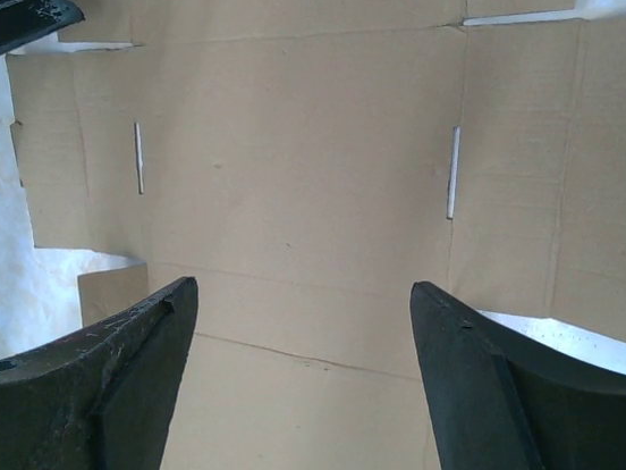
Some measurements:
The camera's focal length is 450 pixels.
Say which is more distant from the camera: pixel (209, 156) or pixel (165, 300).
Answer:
pixel (209, 156)
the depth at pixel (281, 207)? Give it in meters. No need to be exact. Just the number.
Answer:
0.34
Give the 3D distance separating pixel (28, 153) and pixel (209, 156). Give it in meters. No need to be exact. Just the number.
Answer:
0.20
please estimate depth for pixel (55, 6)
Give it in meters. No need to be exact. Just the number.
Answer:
0.30
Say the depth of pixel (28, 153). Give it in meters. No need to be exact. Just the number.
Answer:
0.42
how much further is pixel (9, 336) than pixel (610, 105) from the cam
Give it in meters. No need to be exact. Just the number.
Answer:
0.25
